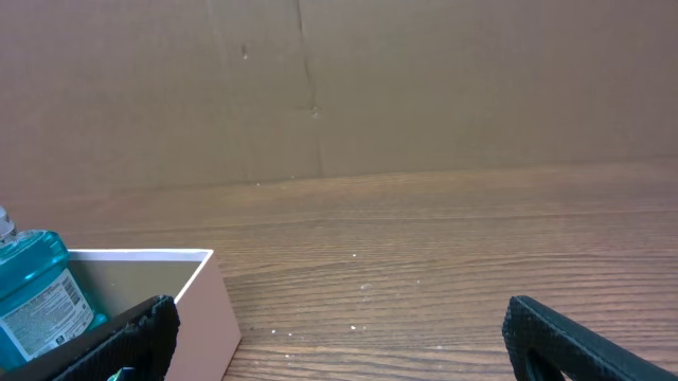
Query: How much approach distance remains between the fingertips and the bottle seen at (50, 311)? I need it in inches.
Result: roughly 5in
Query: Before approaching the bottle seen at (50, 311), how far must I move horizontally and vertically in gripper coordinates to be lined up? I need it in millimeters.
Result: left: 227mm, then down: 129mm
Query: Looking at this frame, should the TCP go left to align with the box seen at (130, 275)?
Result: yes
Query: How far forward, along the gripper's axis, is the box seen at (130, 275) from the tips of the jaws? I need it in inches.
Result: roughly 7in
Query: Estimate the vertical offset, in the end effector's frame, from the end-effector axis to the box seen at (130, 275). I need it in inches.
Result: down: 5in
